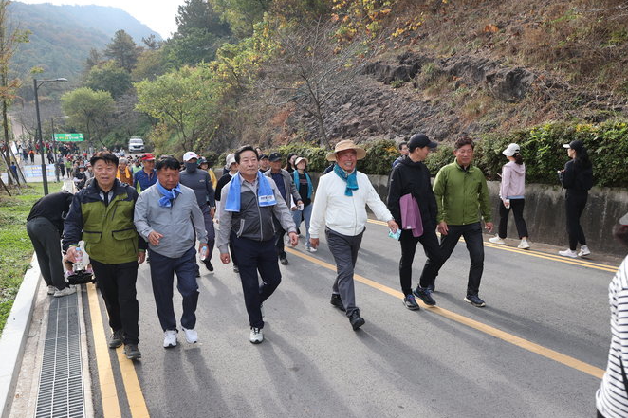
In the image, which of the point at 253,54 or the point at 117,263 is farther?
the point at 253,54

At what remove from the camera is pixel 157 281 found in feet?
16.3

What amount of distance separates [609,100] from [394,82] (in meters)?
11.3

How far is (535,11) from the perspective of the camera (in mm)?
18458

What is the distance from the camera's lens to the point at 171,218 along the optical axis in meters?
4.93

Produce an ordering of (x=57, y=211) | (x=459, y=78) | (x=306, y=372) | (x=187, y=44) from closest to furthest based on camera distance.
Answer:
(x=306, y=372) < (x=57, y=211) < (x=459, y=78) < (x=187, y=44)

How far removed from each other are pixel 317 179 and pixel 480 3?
11644 millimetres

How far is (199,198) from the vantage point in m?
8.20

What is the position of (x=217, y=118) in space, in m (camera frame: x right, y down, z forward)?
(-7.72, -7.23, 39.06)

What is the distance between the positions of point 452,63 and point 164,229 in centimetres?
1772

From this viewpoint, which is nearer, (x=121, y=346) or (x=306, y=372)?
(x=306, y=372)

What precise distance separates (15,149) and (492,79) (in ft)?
200

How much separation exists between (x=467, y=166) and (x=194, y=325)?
12.1 feet

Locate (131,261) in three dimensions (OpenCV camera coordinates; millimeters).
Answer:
(-1836, 526, 4891)

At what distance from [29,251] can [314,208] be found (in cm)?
773

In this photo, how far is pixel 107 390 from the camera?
14.0ft

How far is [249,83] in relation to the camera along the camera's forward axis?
35.0 meters

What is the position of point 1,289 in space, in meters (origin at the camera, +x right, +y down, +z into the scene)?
(-4.66, 1.20, 7.27)

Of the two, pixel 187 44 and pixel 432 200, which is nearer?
pixel 432 200

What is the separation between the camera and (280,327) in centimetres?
552

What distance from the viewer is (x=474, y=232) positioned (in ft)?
19.3

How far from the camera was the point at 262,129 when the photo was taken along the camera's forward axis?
107 ft

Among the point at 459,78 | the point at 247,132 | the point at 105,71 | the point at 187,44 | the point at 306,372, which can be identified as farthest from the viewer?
the point at 105,71
